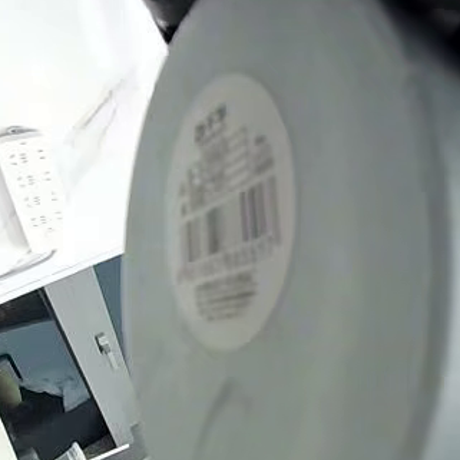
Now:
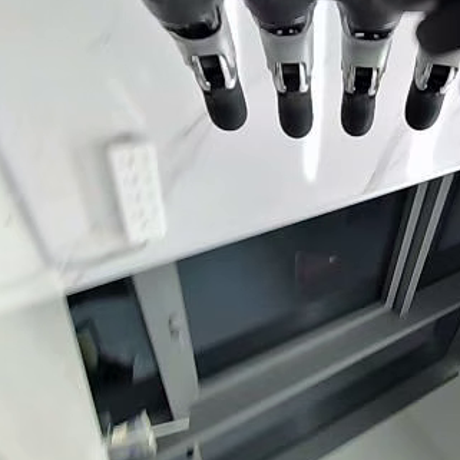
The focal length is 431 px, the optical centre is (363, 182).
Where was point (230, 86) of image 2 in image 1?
moved
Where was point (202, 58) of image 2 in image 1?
moved
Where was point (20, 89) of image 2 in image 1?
out of view
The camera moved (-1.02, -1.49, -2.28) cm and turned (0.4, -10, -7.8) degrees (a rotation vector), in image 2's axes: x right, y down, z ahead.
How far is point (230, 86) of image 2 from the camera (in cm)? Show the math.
In image 1: it moved, so can't triangulate
Depth ≈ 19.6 cm
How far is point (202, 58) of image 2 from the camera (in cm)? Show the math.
In image 1: it moved, so can't triangulate
Depth ≈ 16.6 cm
